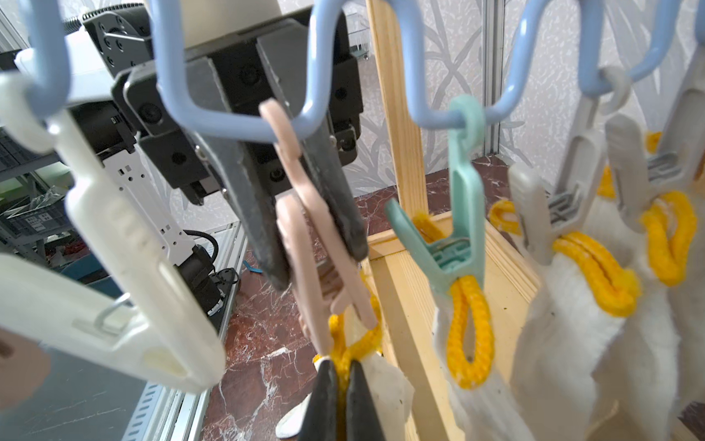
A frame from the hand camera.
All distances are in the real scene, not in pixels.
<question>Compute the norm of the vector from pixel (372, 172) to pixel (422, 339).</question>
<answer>distance from pixel (372, 172) to pixel (422, 339) is roughly 19.5 in</answer>
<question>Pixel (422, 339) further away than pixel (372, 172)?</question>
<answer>no</answer>
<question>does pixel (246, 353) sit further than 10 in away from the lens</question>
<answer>yes</answer>
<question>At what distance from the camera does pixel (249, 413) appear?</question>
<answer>Looking through the camera, pixel (249, 413) is about 16.0 in away.</answer>
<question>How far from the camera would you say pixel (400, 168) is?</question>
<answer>The distance from the camera to pixel (400, 168) is 17.9 in.</answer>
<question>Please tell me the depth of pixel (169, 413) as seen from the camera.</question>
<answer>By my estimate, pixel (169, 413) is 17.0 in from the camera.</answer>
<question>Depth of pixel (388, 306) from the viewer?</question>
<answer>The distance from the camera to pixel (388, 306) is 18.9 in.</answer>
